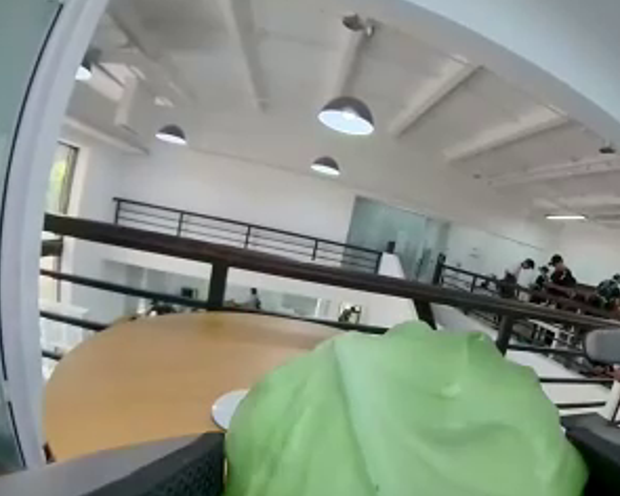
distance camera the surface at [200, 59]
4.99 meters

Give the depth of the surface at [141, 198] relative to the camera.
6.61 meters

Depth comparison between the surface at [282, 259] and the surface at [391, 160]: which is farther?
The surface at [391, 160]

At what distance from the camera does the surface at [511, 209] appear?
6.98 meters

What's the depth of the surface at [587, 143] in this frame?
3.67 meters

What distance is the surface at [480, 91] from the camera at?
4.11 meters

